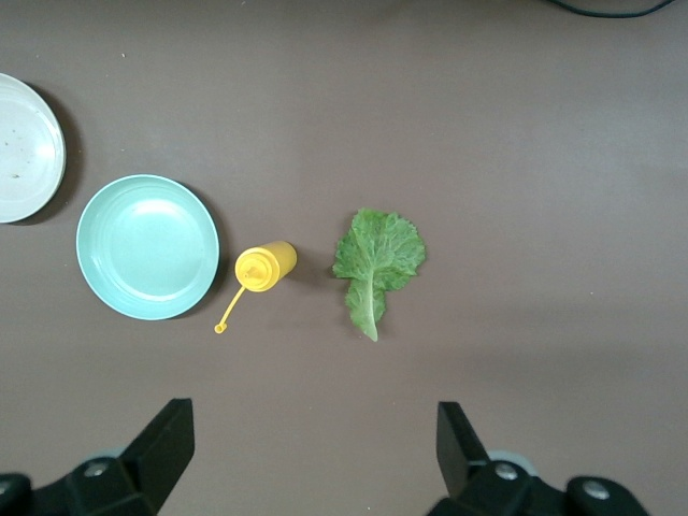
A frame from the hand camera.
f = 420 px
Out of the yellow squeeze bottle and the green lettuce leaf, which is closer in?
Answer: The yellow squeeze bottle
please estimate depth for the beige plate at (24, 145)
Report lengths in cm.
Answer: Approximately 56.4 cm
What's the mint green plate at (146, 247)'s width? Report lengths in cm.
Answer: Approximately 19.8 cm
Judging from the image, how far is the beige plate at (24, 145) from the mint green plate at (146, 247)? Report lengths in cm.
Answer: Approximately 21.4 cm
